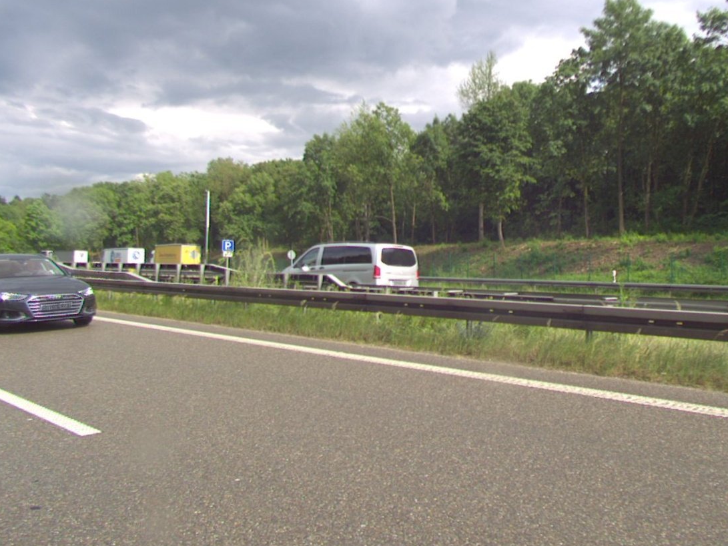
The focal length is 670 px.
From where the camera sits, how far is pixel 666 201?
156 feet

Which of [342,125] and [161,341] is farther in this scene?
[342,125]

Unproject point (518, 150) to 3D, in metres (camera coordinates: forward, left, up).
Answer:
(46.81, -11.18, 8.58)

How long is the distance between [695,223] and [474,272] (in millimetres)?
39252

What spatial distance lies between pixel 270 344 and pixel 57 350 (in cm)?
328

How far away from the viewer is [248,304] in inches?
532

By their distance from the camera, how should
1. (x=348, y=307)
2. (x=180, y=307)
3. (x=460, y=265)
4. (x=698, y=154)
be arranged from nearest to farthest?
(x=348, y=307) → (x=180, y=307) → (x=460, y=265) → (x=698, y=154)

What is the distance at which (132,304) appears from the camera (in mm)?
16655

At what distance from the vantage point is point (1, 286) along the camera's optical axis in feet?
45.3

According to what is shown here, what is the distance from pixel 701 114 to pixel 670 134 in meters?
4.64

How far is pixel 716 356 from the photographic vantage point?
23.1 feet

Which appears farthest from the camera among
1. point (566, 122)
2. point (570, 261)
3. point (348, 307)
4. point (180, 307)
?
point (566, 122)

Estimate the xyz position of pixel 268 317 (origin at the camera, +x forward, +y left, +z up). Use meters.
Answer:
(12.82, 1.75, -0.79)

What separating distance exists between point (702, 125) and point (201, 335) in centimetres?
4297

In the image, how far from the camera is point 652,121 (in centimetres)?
4811

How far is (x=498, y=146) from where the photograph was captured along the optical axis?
46.3 meters

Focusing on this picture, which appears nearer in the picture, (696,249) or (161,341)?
(161,341)

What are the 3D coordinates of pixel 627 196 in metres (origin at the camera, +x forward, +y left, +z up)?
(49.30, -20.33, 5.70)

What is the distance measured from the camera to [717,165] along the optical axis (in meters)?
55.4

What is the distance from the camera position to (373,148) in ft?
204

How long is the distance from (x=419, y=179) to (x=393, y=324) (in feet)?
196

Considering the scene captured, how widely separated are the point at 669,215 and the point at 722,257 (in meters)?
24.4

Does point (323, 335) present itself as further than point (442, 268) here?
No
